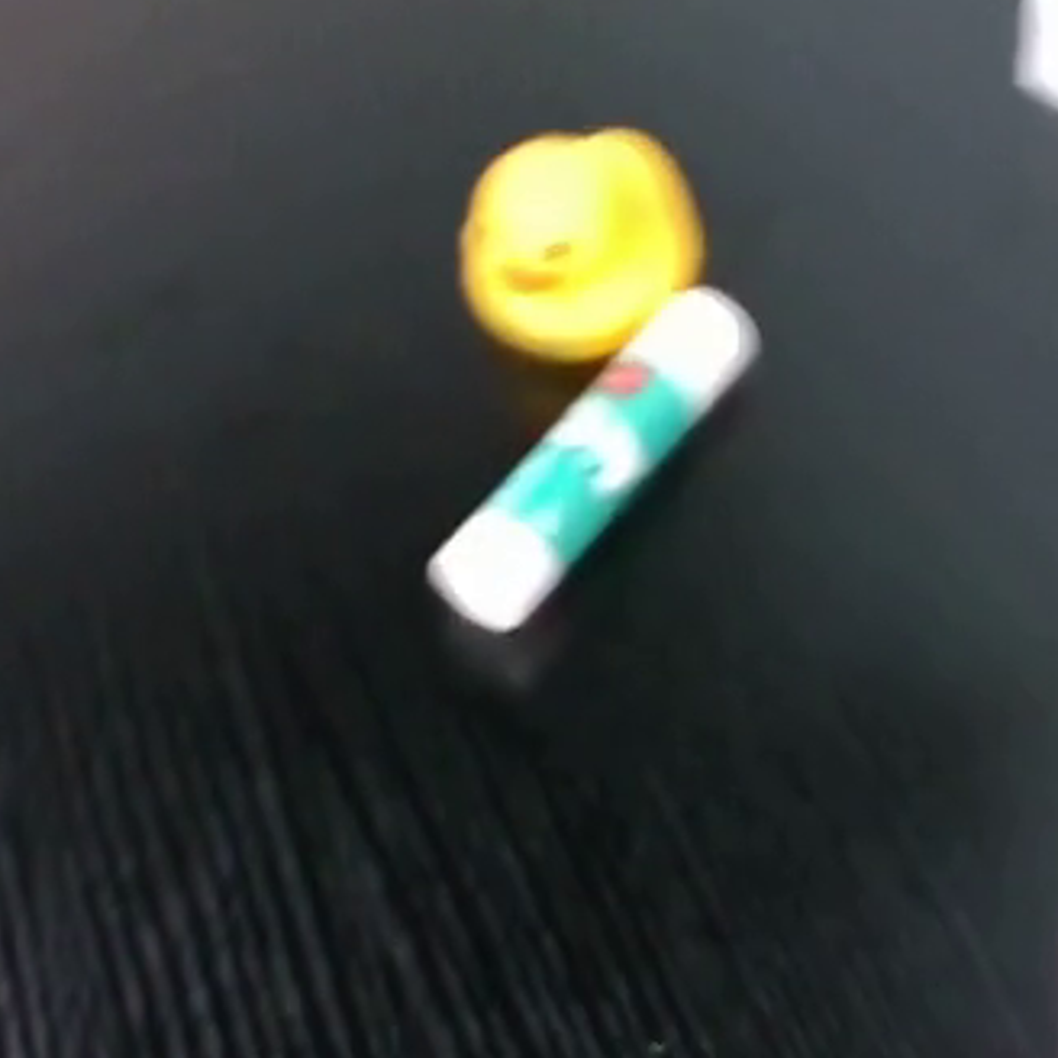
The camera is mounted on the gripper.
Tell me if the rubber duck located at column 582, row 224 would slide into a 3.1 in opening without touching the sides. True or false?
true
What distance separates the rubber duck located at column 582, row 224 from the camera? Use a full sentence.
The rubber duck located at column 582, row 224 lies at roughly 0.411 m from the camera.
